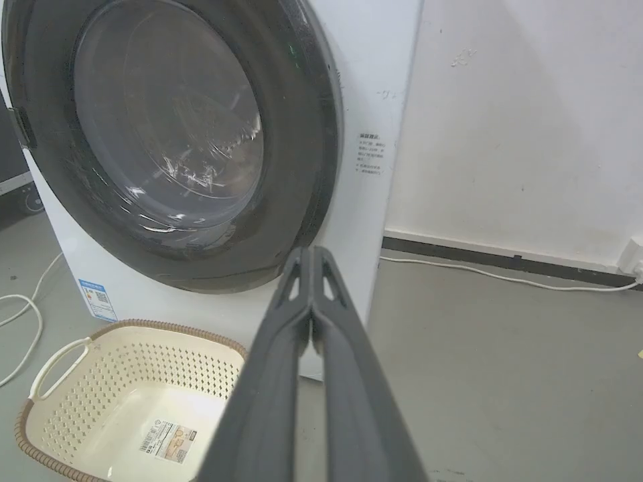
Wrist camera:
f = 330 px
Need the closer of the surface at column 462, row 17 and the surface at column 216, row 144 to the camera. The surface at column 216, row 144.
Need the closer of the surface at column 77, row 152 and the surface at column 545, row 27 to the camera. The surface at column 77, row 152.
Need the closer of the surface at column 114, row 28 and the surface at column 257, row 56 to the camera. The surface at column 257, row 56.
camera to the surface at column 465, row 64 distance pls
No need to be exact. 0.76 m.
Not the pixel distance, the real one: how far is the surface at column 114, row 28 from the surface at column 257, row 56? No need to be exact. 0.22 m.
